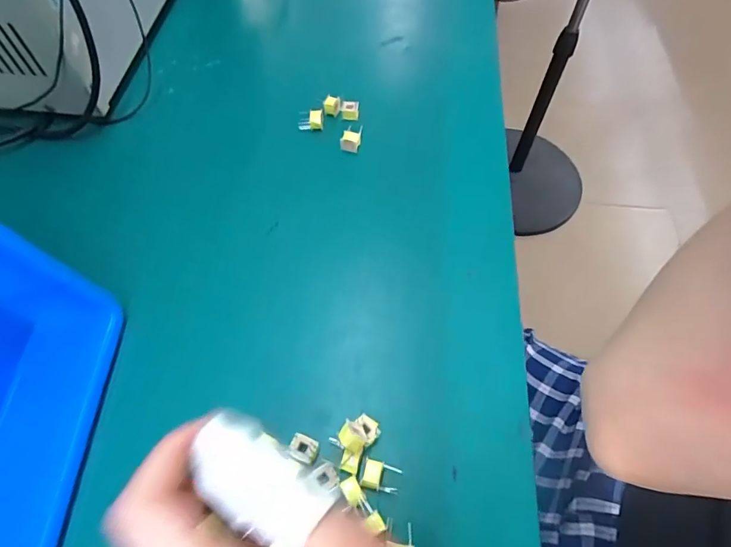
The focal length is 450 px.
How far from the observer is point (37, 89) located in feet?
1.347

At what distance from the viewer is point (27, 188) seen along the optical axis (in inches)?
15.34

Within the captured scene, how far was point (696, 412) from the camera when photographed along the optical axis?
153mm

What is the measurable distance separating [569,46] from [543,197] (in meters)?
0.403

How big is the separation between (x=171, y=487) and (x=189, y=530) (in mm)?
15

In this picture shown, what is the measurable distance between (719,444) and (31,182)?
49.4cm

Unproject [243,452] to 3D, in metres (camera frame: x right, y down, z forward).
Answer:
(-0.043, 0.062, 0.157)

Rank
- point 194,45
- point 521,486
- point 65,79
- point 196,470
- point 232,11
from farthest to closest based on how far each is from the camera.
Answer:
1. point 232,11
2. point 194,45
3. point 65,79
4. point 521,486
5. point 196,470

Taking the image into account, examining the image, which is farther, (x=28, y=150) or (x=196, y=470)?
(x=28, y=150)

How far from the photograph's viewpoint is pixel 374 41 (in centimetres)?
52.0

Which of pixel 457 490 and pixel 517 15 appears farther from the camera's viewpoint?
pixel 517 15

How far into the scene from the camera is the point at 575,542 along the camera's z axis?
34.0 centimetres

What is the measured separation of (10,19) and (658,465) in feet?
1.676

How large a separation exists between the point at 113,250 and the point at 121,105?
0.523 feet

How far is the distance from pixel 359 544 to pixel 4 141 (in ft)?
1.559

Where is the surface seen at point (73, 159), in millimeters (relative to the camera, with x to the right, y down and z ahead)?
(-273, -107, 423)

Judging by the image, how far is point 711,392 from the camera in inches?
5.79

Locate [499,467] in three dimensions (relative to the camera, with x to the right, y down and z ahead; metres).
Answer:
(0.084, 0.121, 0.282)

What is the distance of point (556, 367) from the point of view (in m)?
0.486

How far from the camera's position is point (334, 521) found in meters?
0.153

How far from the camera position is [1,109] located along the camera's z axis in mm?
444

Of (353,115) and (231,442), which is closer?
(231,442)

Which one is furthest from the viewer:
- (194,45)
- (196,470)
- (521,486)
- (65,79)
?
(194,45)
